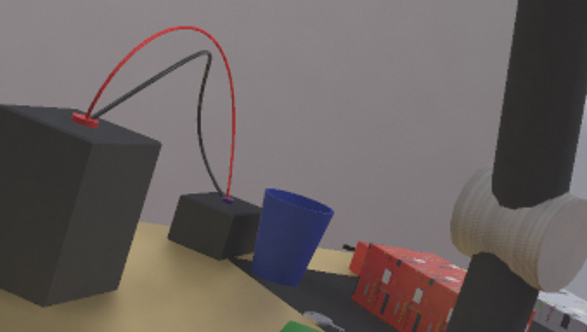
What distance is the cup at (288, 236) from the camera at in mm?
about 1161 millimetres
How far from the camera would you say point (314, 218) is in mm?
about 1160 millimetres
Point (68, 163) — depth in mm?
about 863 millimetres
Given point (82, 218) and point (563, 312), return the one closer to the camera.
point (82, 218)
